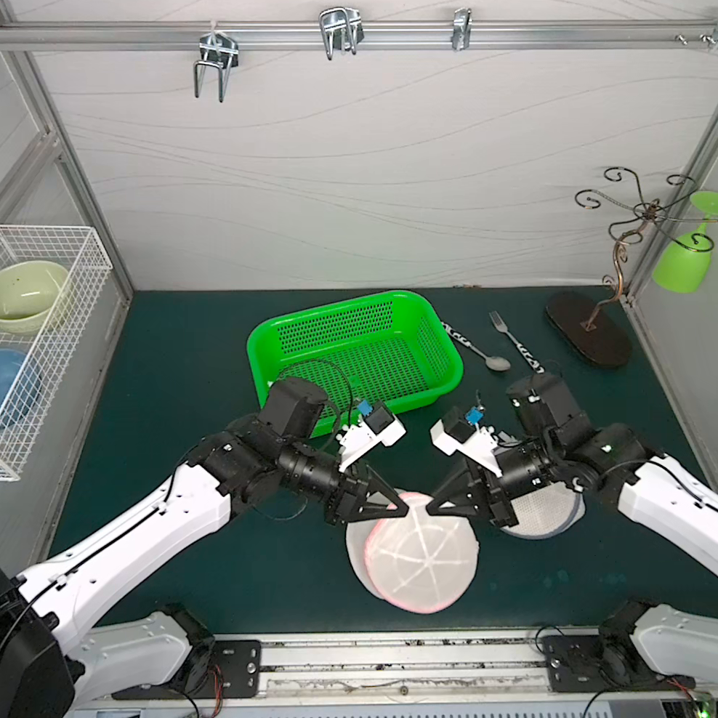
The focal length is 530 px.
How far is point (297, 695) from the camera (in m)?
0.74
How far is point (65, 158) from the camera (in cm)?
97.4
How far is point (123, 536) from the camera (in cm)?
47.0
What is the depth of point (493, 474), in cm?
63.0
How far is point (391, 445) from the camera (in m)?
0.64
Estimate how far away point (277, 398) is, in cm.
59.8
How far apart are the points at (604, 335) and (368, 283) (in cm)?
53.3
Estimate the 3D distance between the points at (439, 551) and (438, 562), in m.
0.01
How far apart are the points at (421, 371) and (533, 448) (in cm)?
45.0
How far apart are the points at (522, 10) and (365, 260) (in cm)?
55.7
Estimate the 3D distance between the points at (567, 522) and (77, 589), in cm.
69.3
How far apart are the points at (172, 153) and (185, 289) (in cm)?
35.0
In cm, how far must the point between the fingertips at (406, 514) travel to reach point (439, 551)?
6.6
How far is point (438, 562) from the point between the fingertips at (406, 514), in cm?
7.7
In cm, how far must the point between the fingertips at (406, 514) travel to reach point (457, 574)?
10.8
